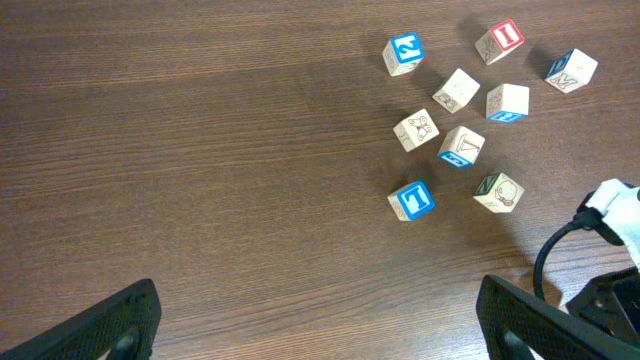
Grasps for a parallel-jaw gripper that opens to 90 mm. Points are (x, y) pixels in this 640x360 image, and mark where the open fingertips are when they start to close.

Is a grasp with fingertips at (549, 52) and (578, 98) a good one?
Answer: Yes

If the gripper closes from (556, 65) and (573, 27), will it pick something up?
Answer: No

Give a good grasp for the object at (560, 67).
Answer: [[537, 58], [589, 91]]

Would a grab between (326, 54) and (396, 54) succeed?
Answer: No

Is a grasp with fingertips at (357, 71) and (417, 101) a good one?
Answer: No

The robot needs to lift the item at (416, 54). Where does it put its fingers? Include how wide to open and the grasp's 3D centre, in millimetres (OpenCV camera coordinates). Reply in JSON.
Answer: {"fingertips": [[384, 40], [411, 80]], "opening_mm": 54, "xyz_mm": [85, -134, 360]}

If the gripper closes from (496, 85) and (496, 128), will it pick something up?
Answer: Yes

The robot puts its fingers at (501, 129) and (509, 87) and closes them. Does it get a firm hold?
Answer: Yes

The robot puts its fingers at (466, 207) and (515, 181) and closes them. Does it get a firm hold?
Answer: No

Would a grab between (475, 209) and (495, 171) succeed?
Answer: Yes

